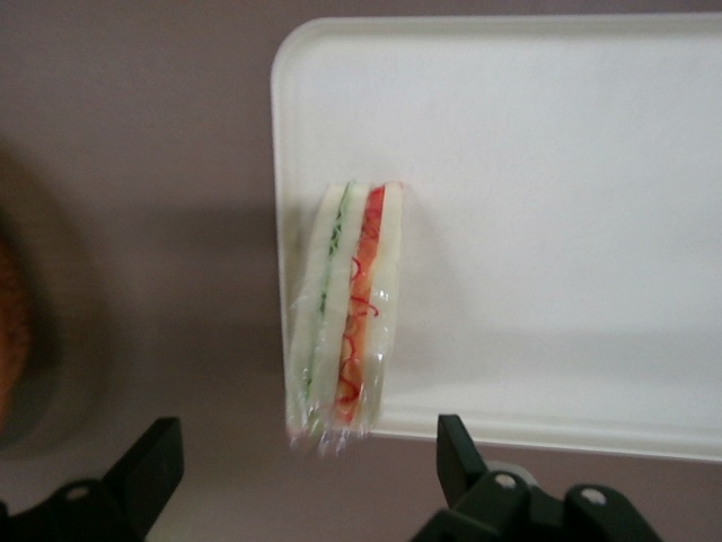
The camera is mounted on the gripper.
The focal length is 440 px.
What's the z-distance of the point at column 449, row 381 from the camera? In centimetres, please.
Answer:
Roughly 31.5cm from the viewpoint.
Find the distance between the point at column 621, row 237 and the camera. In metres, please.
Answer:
Its depth is about 0.271m.
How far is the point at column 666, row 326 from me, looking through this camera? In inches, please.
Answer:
I'd estimate 11.2in.
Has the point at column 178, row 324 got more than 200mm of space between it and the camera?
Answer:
yes
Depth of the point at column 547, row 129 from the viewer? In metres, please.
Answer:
The camera is 0.257m from the point at column 547, row 129.
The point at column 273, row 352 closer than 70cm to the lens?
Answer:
yes
